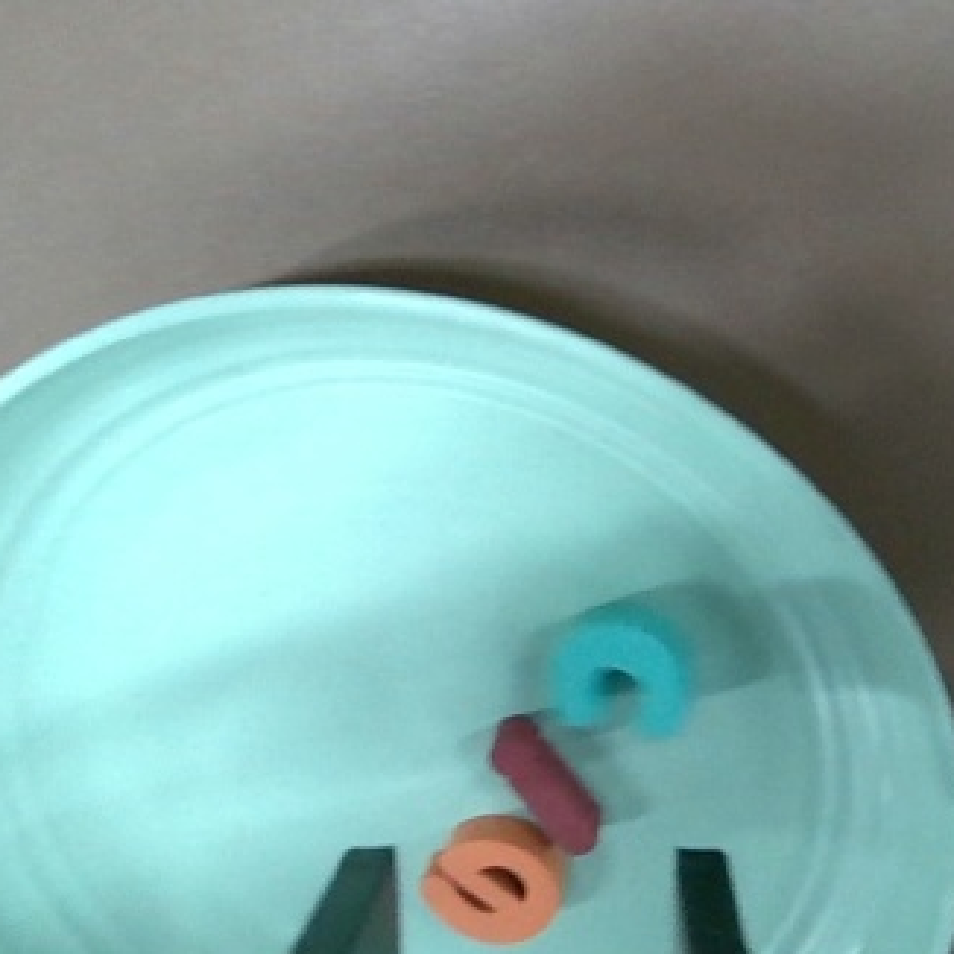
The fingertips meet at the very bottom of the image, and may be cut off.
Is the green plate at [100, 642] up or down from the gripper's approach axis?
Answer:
Up.
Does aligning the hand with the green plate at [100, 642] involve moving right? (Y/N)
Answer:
N.
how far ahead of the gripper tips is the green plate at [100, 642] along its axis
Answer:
Around 45 mm.
